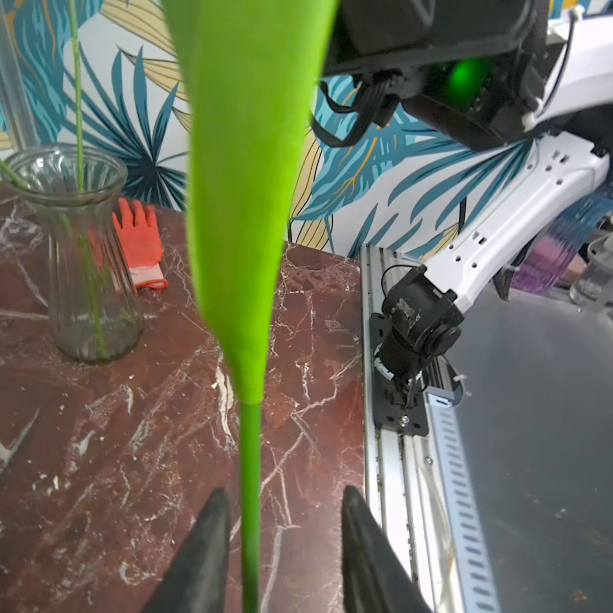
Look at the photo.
Measured along the approach axis, the fingertips are short of the thin green stem at pixel (78, 98) by 319 millimetres.
The left/right gap between the gripper fingers and the thin green stem at pixel (78, 98) measures 199 millimetres left.
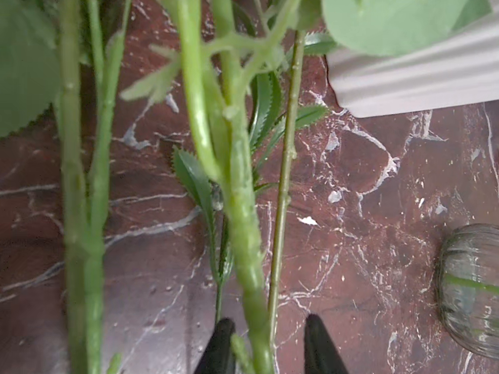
Measured along the approach axis, the fingertips are short of the stem at pixel (72, 172) by 28 millimetres.
The left/right gap between the gripper fingers and the stem at pixel (72, 172) measures 62 millimetres left.
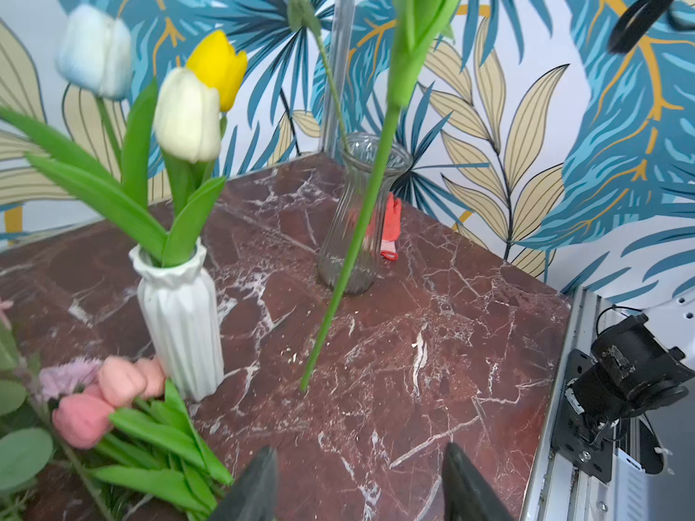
Measured along the approach axis, the fingertips are short of the white tulip at pixel (186, 119) by 129 millimetres.
The left/right gap between the gripper fingers and the bloom at pixel (95, 47) measures 142 millimetres left.
